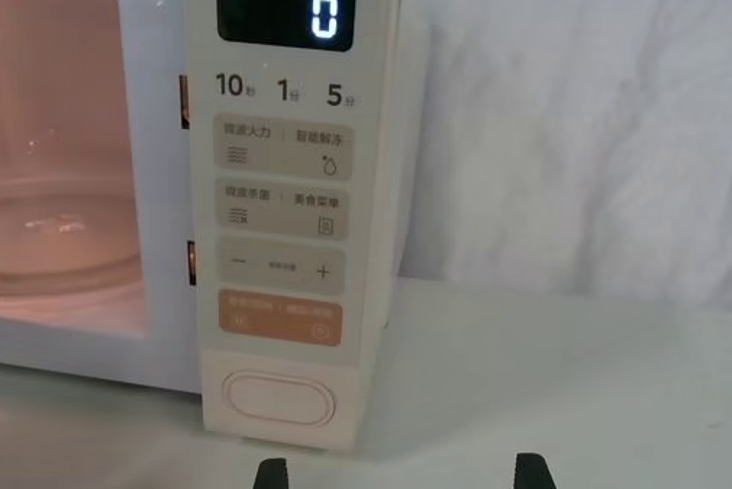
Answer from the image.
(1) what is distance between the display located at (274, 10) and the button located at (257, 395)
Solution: They're about 17.4cm apart.
